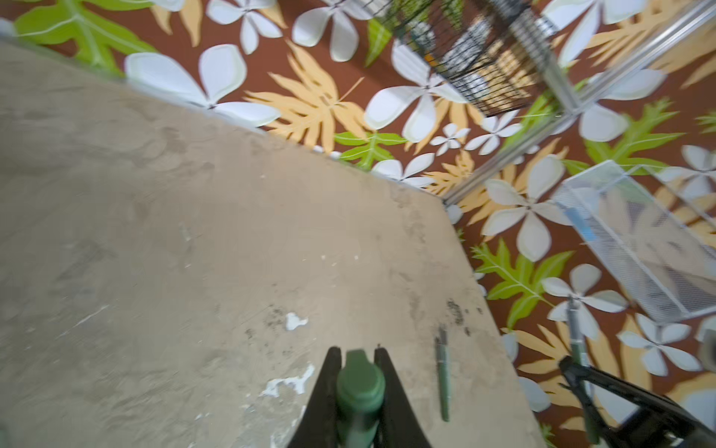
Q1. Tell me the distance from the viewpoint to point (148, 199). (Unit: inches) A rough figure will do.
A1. around 12 in

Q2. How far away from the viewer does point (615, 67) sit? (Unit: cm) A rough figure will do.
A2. around 56 cm

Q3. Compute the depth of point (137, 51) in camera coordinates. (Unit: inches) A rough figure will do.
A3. around 14 in

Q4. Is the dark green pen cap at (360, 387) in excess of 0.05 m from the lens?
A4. yes

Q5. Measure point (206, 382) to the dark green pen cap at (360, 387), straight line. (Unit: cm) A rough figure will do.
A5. around 27 cm

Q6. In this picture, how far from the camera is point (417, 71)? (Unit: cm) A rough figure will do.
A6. around 48 cm

